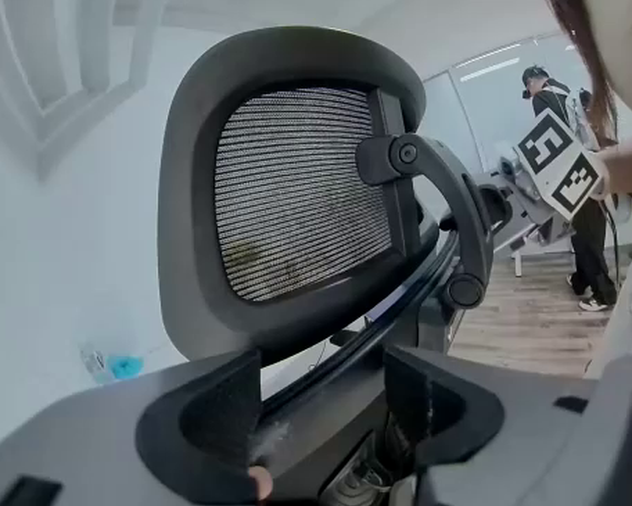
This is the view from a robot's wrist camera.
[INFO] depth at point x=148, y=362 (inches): 28.9
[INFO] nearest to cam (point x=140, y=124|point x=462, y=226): point x=462, y=226
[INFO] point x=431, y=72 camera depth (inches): 63.8
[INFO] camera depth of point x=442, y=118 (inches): 71.9
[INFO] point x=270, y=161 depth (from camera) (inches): 4.0
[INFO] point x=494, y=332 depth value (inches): 45.9
